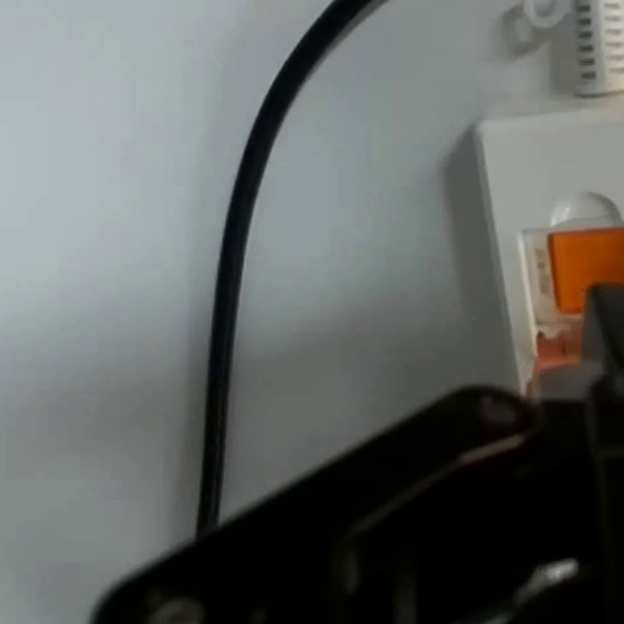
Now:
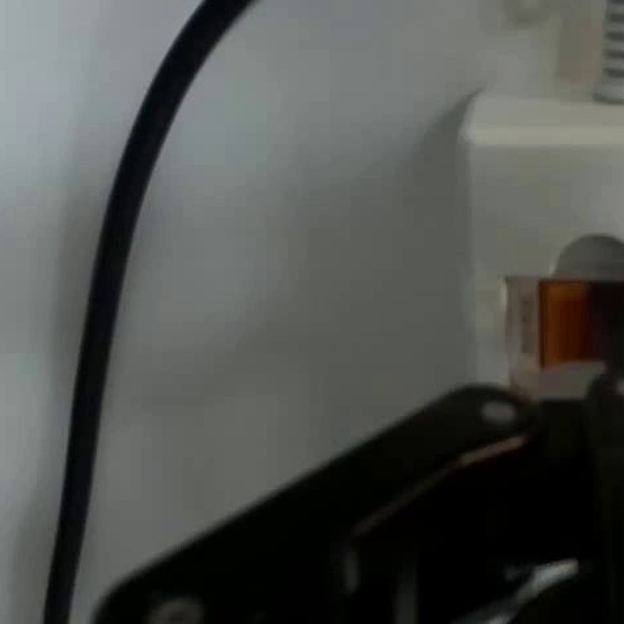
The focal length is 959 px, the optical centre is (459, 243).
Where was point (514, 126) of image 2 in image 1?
[515, 118]
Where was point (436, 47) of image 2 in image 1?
[457, 78]
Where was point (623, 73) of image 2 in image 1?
[593, 75]
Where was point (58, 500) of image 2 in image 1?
[195, 477]
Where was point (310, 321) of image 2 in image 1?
[383, 303]
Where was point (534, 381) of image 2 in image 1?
[552, 317]
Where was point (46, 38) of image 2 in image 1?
[169, 105]
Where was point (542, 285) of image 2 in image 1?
[549, 237]
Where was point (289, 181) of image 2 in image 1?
[357, 193]
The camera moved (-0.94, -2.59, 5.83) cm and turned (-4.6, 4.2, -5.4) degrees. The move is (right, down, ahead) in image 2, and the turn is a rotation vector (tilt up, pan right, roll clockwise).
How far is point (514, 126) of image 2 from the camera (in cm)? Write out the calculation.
In image 1: (515, 118)
Lens distortion: small
Without the rotation = (515, 118) rotated by (4.6, -4.2, 5.4) degrees = (460, 42)
Disparity in y = 42 - 126 = -84 px
Pixels from centre = 42 - 243 = -201 px
Depth = (focal length * move down - pixels from centre * move ahead) / disparity = (959 * (-2.59) - (-201) * 5.83) / (-84) = (-2483.81 - (-1171.83)) / (-84) = -1311.98 / (-84) = 15.6 cm
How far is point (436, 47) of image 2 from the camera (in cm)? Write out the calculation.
In image 1: (457, 78)
Lens distortion: small
Without the rotation = (457, 78) rotated by (4.6, -4.2, 5.4) degrees = (406, -6)
Disparity in y = -6 - 47 = -53 px
Pixels from centre = -6 - 243 = -249 px
Depth = (focal length * move down - pixels from centre * move ahead) / disparity = (959 * (-2.59) - (-249) * 5.83) / (-53) = (-2483.81 - (-1451.67)) / (-53) = -1032.14 / (-53) = 19.5 cm
